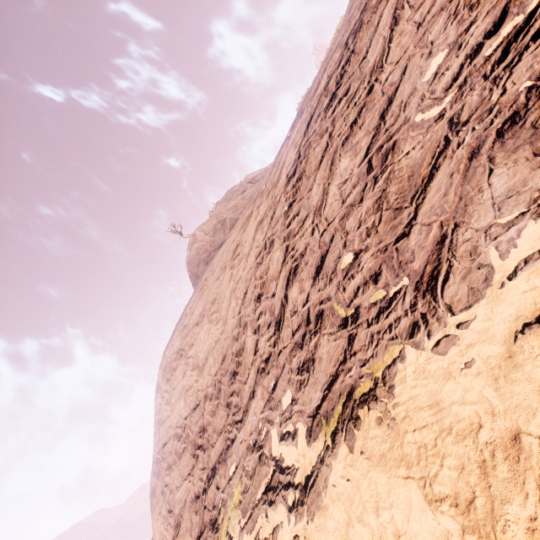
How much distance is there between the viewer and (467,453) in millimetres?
1643

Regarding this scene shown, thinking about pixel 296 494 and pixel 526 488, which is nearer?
pixel 526 488

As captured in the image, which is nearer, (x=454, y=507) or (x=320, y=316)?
(x=454, y=507)

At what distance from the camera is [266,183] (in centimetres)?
1160

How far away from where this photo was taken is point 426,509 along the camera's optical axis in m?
1.75

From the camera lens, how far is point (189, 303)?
18891mm

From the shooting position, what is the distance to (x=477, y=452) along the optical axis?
5.24 feet

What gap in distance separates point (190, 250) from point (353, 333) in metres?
28.1

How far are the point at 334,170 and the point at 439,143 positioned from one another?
288 centimetres

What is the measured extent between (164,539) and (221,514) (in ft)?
20.0

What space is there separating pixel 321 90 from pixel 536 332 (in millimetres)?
8710

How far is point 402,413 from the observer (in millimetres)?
2428

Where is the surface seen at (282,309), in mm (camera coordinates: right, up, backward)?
(316, -1012, -6965)

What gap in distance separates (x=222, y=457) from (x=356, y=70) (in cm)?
1127

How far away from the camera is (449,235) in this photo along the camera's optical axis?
269 centimetres

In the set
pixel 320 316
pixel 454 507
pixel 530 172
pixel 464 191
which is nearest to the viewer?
pixel 454 507

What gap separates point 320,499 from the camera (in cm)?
316

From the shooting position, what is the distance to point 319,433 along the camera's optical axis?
383cm

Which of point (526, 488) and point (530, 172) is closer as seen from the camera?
point (526, 488)

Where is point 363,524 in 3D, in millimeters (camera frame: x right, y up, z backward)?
(768, -2096, -2225)

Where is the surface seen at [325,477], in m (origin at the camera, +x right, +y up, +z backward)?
(0.67, -2.50, -3.26)

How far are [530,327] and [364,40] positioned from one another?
742cm

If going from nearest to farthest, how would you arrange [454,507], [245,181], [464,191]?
[454,507]
[464,191]
[245,181]
